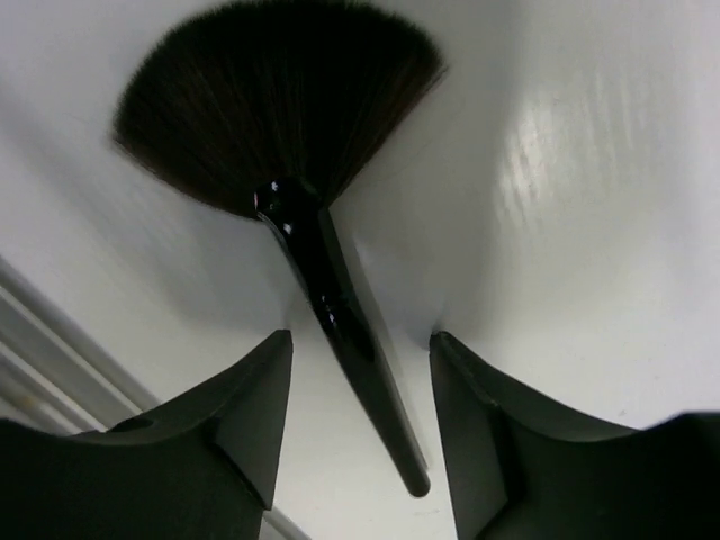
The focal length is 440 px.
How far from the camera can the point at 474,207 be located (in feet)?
0.385

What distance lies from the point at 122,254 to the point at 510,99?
0.388 feet

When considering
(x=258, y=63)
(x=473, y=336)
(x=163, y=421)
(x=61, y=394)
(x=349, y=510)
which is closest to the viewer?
(x=163, y=421)

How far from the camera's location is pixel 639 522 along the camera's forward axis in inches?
1.64

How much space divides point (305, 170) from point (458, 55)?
43 mm

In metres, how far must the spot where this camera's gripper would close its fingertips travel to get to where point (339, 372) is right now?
0.019

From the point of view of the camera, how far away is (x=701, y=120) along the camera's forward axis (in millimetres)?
101

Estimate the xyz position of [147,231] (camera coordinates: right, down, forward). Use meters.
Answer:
(-0.065, -0.013, 0.129)

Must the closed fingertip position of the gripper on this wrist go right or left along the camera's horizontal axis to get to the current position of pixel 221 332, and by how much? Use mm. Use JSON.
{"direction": "left", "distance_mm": 47}

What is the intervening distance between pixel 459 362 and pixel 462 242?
34 millimetres

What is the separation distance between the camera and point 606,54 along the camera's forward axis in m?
0.094

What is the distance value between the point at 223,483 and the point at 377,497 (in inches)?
6.09

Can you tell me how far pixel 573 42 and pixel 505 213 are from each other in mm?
42

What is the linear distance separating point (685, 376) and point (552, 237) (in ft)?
0.255

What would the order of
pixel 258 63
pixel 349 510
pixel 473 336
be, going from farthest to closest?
pixel 349 510 > pixel 473 336 > pixel 258 63

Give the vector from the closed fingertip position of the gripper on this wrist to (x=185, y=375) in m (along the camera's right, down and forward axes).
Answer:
(-0.066, 0.016, 0.017)

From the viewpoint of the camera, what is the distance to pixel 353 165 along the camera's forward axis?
10.8cm

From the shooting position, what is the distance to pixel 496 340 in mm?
144

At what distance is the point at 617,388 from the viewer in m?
0.154

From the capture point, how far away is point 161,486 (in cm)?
5.2

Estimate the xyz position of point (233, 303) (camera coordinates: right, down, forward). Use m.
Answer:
(-0.044, 0.009, 0.143)

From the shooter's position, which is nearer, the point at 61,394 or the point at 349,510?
the point at 61,394

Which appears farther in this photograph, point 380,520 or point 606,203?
point 380,520

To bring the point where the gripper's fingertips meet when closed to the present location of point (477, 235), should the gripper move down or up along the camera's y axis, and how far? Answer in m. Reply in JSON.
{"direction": "up", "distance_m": 0.033}

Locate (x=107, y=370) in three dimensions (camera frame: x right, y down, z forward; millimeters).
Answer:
(-100, 36, 168)

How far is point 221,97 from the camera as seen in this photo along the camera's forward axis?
98 millimetres

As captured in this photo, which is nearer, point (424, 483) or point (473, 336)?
point (473, 336)
